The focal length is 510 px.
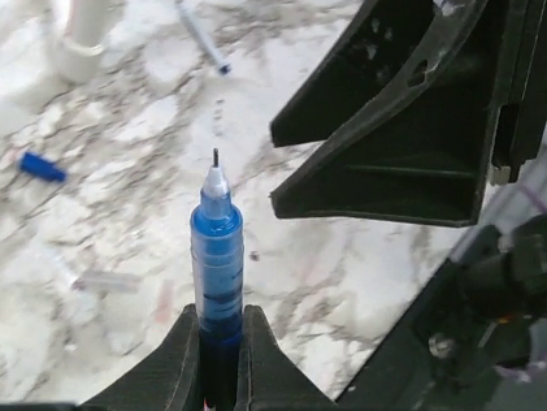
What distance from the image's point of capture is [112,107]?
0.439 metres

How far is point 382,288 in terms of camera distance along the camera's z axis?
19.93 inches

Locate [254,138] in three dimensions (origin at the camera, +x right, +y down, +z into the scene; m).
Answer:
(-0.019, -0.064, 0.501)

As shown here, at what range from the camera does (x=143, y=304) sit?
0.383 metres

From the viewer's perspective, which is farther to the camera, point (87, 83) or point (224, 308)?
point (87, 83)

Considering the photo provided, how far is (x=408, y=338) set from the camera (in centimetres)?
49.4

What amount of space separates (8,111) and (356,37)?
0.291m

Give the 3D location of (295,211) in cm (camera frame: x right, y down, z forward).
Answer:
(0.9, 0.3, 21.6)

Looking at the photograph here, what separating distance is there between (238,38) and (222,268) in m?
0.487

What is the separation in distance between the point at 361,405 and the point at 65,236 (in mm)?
288

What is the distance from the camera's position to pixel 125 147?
1.408 feet

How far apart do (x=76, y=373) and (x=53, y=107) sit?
213 millimetres

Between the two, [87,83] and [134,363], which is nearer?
[134,363]

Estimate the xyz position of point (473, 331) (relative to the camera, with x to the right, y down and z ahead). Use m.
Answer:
(0.210, 0.132, 0.533)

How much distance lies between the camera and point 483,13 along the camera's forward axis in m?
0.162

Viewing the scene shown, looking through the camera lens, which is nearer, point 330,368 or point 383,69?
point 383,69

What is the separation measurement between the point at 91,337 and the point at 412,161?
266 mm

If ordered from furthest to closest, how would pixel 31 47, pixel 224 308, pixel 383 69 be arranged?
pixel 31 47, pixel 383 69, pixel 224 308

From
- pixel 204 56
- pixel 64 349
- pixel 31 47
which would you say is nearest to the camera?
pixel 64 349

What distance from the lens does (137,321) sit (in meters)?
0.376

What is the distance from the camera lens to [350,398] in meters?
0.438

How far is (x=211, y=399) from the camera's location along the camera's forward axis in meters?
0.109

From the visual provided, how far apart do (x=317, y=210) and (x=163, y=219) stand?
23.2 centimetres
